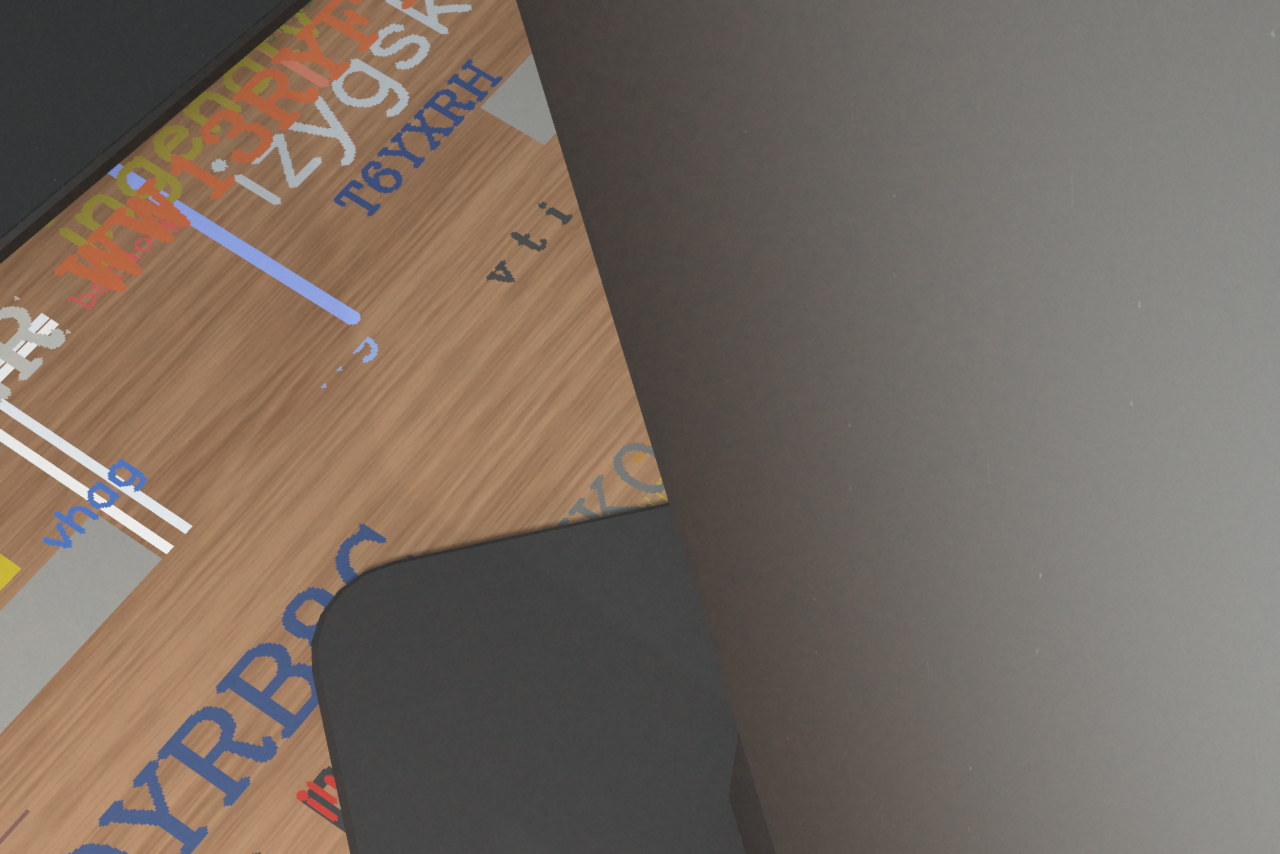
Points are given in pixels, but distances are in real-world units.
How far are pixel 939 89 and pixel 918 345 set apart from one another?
0.041 metres

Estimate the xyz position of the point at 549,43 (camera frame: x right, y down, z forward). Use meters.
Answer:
(-0.021, -0.087, 0.553)

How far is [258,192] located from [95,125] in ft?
0.163

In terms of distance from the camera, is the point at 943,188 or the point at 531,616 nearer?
the point at 943,188

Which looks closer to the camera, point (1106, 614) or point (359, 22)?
point (1106, 614)

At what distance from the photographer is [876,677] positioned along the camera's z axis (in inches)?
14.36

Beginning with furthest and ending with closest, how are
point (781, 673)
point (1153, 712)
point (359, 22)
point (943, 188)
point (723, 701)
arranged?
point (359, 22), point (723, 701), point (781, 673), point (943, 188), point (1153, 712)

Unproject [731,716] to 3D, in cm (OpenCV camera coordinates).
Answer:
(2.2, 7.1, 59.5)

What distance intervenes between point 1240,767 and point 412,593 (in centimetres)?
39.8

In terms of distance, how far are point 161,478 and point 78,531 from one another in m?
0.025

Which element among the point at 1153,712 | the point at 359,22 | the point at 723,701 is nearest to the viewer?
the point at 1153,712

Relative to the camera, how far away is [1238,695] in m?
0.225

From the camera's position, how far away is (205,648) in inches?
24.06

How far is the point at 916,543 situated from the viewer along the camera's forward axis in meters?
0.326

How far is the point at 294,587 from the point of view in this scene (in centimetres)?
62.1

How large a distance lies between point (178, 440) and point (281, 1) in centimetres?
14.6

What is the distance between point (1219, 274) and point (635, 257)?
29.4cm

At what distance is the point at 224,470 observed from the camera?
2.093 feet

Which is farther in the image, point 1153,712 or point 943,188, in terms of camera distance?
point 943,188

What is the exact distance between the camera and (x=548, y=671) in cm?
60.0

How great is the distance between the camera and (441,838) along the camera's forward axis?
576 millimetres

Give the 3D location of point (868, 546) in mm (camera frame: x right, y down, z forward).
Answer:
(33, 17, 353)

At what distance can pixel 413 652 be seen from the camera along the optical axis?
601mm
